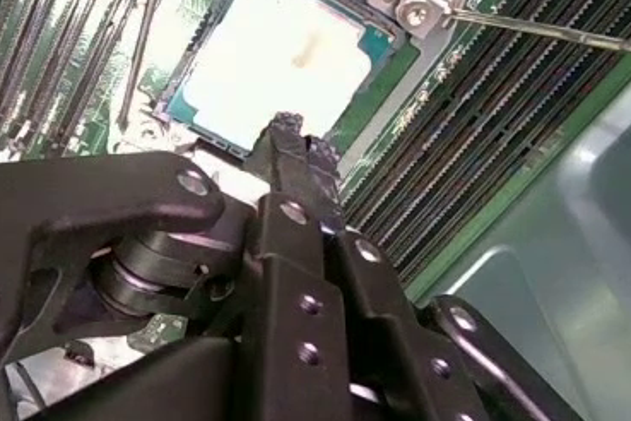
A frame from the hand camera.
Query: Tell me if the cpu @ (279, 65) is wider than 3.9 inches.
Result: no
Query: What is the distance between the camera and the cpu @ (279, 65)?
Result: Around 19 centimeters.
